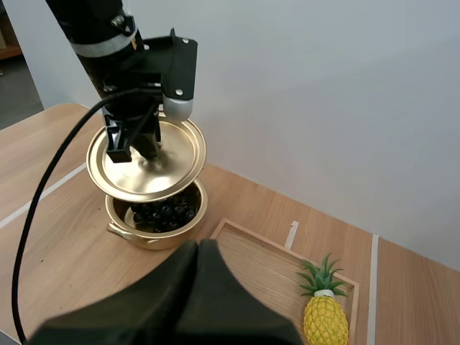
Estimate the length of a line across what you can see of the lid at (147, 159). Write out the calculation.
True span ≈ 16.9 cm
Edges: (89, 174), (206, 145)
Apparent span = √((206 − 89)² + (174 − 145)²) = 121 px
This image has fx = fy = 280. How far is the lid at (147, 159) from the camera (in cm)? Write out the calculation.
Distance from the camera = focal length × true span ÷ apparent span = 280 × 16.9 ÷ 121 = 39.1 cm
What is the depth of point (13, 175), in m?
0.53
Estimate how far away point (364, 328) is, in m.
0.43
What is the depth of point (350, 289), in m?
0.47
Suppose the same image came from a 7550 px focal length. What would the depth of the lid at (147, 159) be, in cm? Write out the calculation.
Distance from the camera = focal length × true span ÷ apparent span = 7550 × 16.9 ÷ 121 = 1054.5 cm
